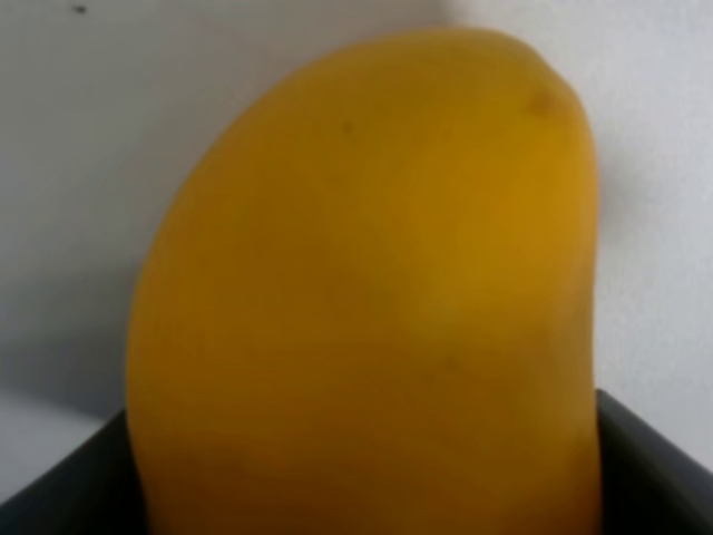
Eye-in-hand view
In the actual world, pixel column 662, row 171 is how far from the mango at column 368, row 301, in cm?
Answer:
6.7
Quick one: depth of pixel column 159, row 70, in cm?
Answer:
10.5
distance from camera to the mango at column 368, row 301, in cm?
Answer:
7.6
How far is pixel column 683, row 310 from where the picture was taken, in cm?
Answer:
12.8
Tell me whether pixel column 195, row 406 is closer to the camera than pixel column 662, row 171. Write 1 for yes and 0 for no.
Answer:
1
What's the camera depth reading for pixel column 417, row 365, in cm?
Answer:
7.6
